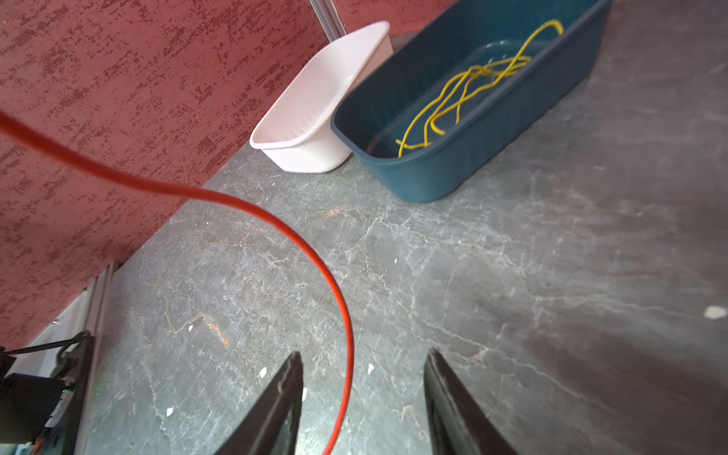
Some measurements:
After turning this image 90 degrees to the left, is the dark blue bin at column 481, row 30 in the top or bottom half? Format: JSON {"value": "top"}
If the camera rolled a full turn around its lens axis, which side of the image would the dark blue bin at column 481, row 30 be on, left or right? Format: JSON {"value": "right"}
